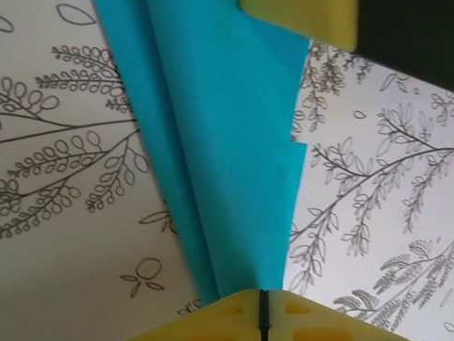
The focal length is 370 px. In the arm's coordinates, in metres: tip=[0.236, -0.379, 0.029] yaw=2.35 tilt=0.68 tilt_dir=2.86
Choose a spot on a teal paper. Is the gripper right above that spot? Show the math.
Teal paper: pixel (232, 65)
Spot straight below the gripper: (243, 291)
Error right in the image ≈ -0.002 m
Error up in the image ≈ 0.060 m
Image right, in the arm's axes = (cos(yaw), sin(yaw)) = (cos(2.35), sin(2.35)) = (-0.703, 0.711)
Image up, in the arm's axes = (-sin(yaw), cos(yaw)) = (-0.711, -0.703)
Move = error right × image right + error up × image up = -0.002 × (-0.703, 0.711) + 0.060 × (-0.711, -0.703) = (-0.041, -0.044) m
Target = tip + move = (0.236, -0.379) + (-0.041, -0.044) = (0.195, -0.423) m
Length of the move = √((-0.041)² + (-0.044)²) = 0.060 m
Lined up (within 0.02 m)? 0.060 ≥ 0.02, so no
